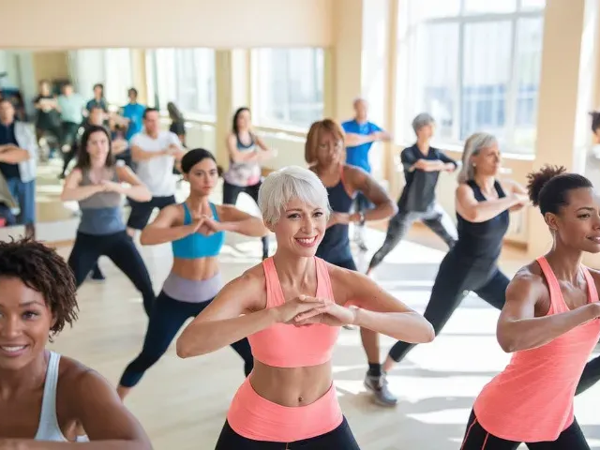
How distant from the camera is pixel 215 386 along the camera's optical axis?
3799 mm

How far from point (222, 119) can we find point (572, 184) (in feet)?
18.7

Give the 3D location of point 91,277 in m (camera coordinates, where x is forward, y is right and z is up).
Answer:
(5.69, -1.59, -0.40)

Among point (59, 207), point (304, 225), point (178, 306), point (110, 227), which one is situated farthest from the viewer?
point (59, 207)

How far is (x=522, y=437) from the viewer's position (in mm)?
2123

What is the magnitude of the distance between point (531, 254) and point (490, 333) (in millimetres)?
1890

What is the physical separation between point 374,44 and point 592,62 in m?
2.67

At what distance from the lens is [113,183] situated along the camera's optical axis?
168 inches

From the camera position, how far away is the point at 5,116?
574 cm

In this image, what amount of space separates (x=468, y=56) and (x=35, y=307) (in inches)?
264

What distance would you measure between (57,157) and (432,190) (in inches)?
127

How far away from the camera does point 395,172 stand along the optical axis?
26.3 ft

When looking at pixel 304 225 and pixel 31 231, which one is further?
pixel 31 231

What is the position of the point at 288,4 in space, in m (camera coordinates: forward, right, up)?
(7.56, -0.12, 2.22)

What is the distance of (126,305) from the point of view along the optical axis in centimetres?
511

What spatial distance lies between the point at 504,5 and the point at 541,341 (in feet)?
19.0

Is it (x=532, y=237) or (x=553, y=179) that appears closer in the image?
(x=553, y=179)

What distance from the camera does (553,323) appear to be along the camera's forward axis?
191 centimetres

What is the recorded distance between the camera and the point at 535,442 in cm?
214

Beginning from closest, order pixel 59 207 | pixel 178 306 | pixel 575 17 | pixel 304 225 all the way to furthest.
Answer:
pixel 304 225, pixel 178 306, pixel 575 17, pixel 59 207

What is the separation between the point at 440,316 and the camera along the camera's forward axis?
3.51 m

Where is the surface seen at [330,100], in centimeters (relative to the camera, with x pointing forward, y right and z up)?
(821, 33, 136)

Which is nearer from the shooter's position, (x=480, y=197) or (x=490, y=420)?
(x=490, y=420)
